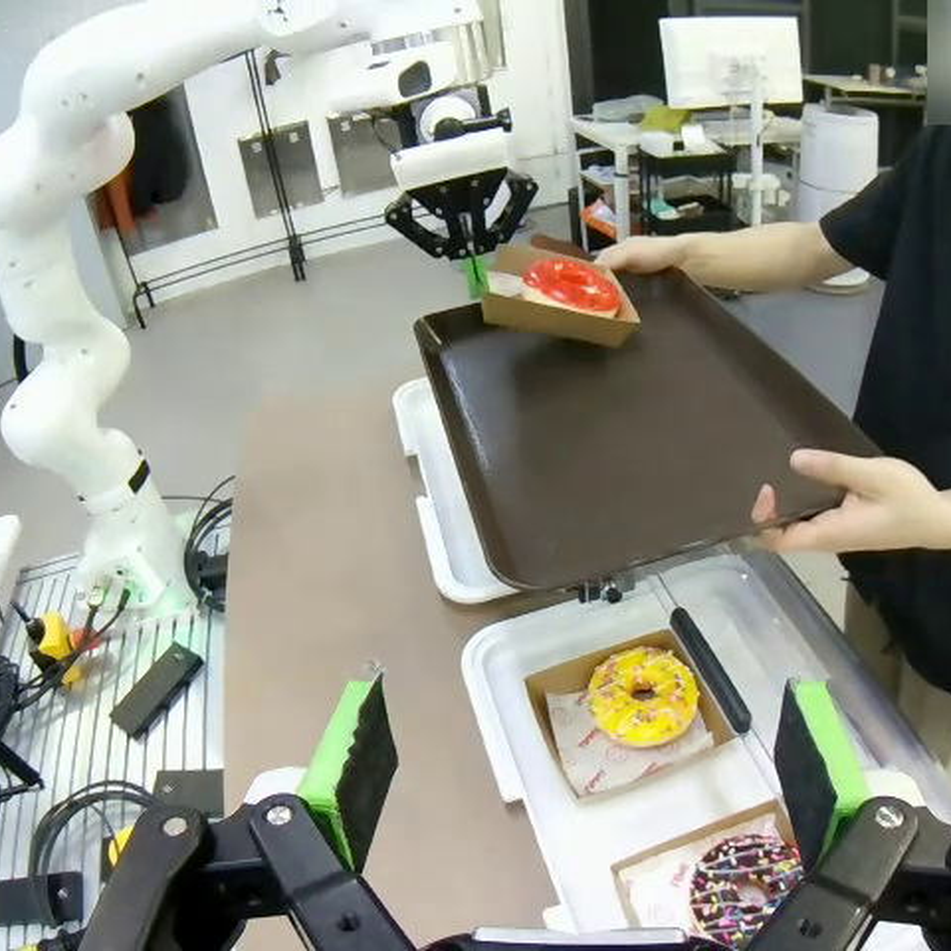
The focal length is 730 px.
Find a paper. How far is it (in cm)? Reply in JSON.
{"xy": [597, 763], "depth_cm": 56.8}
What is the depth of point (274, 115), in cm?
359.0
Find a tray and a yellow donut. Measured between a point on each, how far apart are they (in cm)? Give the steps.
Tray: at (607, 460), depth ≈ 55.9 cm
Yellow donut: at (640, 692), depth ≈ 59.5 cm
Offset across the image ≈ 19.7 cm
Depth offset = 59.5 - 55.9 = 3.6 cm
Total distance = √(offset across the image² + depth offset²) = √(19.7² + 3.6²) = 20.0 cm
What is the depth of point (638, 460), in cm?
55.4
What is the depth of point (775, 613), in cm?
66.0
